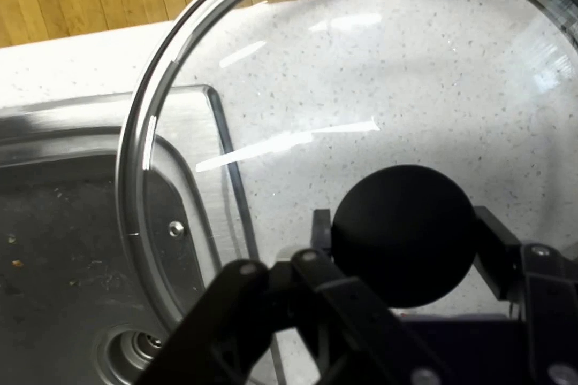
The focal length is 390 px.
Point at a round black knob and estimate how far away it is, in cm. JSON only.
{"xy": [403, 236], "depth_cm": 14.9}
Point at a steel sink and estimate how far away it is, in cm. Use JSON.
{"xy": [79, 214], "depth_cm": 43.7}
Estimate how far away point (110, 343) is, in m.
0.50
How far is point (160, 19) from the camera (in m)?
1.08
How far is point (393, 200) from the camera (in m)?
0.15
